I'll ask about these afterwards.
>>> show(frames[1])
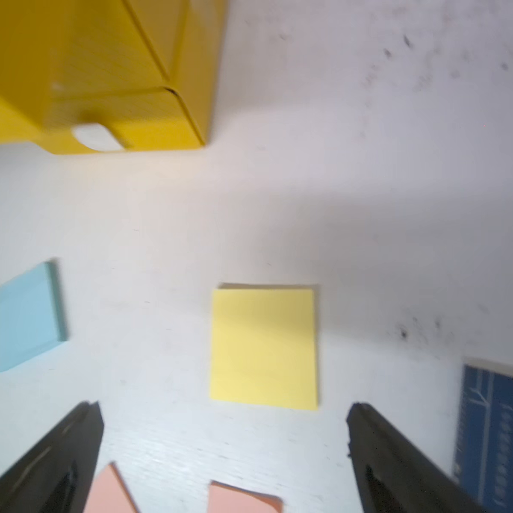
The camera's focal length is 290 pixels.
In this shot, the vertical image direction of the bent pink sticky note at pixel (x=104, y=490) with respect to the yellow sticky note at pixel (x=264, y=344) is down.
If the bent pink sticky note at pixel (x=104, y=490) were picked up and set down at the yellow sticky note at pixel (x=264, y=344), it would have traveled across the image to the right.
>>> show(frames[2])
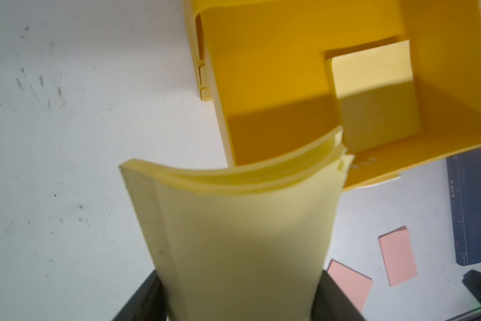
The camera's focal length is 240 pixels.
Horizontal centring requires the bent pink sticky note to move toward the left.
